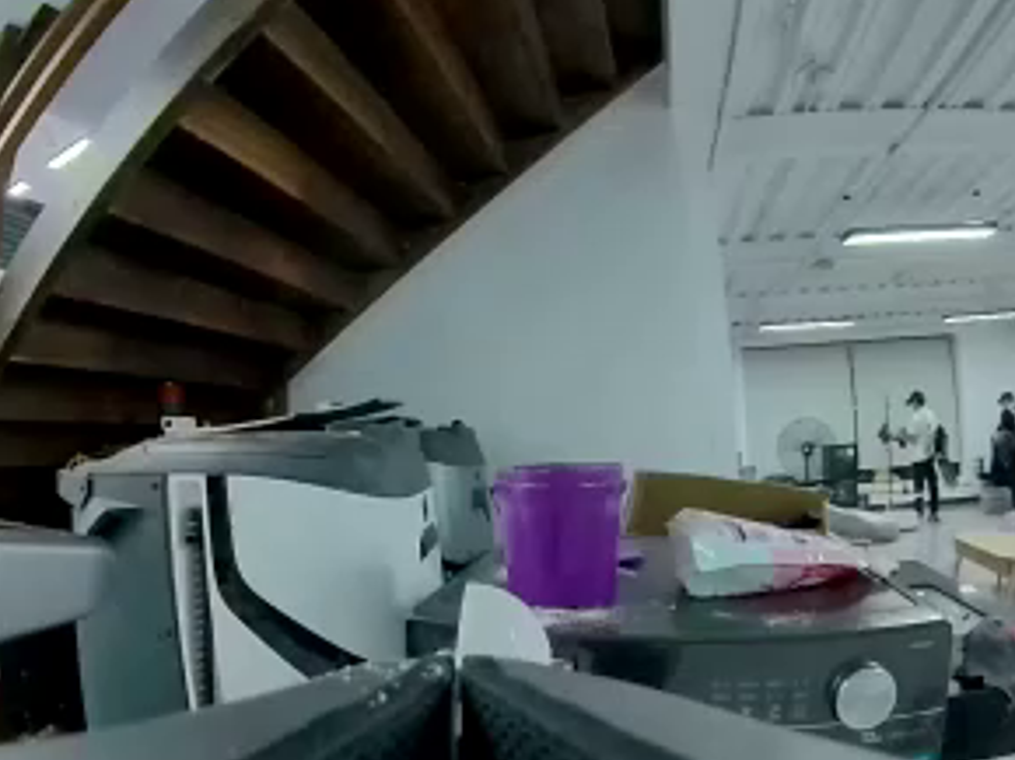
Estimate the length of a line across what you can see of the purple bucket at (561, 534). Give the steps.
True size ≈ 14.7 cm
Opposite edges: (498, 535), (621, 535)
Size in pixels = 621 − 498 = 123 px
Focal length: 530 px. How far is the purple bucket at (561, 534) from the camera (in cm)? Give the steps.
Distance = focal length × true size ÷ size in pixels = 530 × 14.7 ÷ 123 = 63.3 cm
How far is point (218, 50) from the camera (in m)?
0.911
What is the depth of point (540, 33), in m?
1.549
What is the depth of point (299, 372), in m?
2.246
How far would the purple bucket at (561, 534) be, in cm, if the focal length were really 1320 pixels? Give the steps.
Distance = focal length × true size ÷ size in pixels = 1320 × 14.7 ÷ 123 = 157.8 cm
